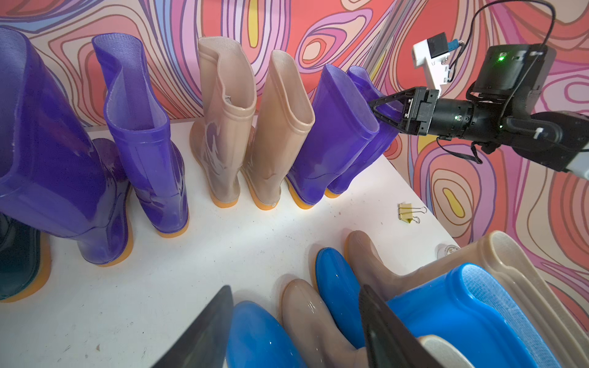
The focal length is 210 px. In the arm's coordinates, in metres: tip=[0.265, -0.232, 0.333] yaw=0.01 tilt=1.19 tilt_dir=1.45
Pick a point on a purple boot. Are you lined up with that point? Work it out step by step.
Purple boot: pixel (125, 52)
Going straight down, the gripper lands at: (231, 345)
Error right in the picture ≈ -0.184 m
Error up in the picture ≈ 0.225 m
Picture right, in the arm's axes = (cos(yaw), sin(yaw)) = (cos(0.01), sin(0.01)) = (1.000, 0.010)
Picture up, in the arm's axes = (-sin(yaw), cos(yaw)) = (-0.010, 1.000)
Move = error right × picture right + error up × picture up = -0.184 × (1.000, 0.010) + 0.225 × (-0.010, 1.000) = (-0.186, 0.223) m
Goal = tip + move = (0.265, -0.232) + (-0.186, 0.223) = (0.079, -0.009) m
Length of the move = √((-0.186)² + 0.223²) = 0.290 m
Lined up (within 0.02 m)? 0.290 ≥ 0.02, so no
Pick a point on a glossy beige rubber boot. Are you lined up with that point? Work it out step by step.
Glossy beige rubber boot: pixel (219, 133)
Going straight down, the gripper lands at: (231, 345)
Error right in the picture ≈ -0.076 m
Error up in the picture ≈ 0.208 m
Picture right, in the arm's axes = (cos(yaw), sin(yaw)) = (cos(0.01), sin(0.01)) = (1.000, 0.010)
Picture up, in the arm's axes = (-sin(yaw), cos(yaw)) = (-0.010, 1.000)
Move = error right × picture right + error up × picture up = -0.076 × (1.000, 0.010) + 0.208 × (-0.010, 1.000) = (-0.078, 0.207) m
Goal = tip + move = (0.265, -0.232) + (-0.078, 0.207) = (0.187, -0.025) m
Length of the move = √((-0.078)² + 0.207²) = 0.221 m
Lined up (within 0.02 m)? 0.221 ≥ 0.02, so no
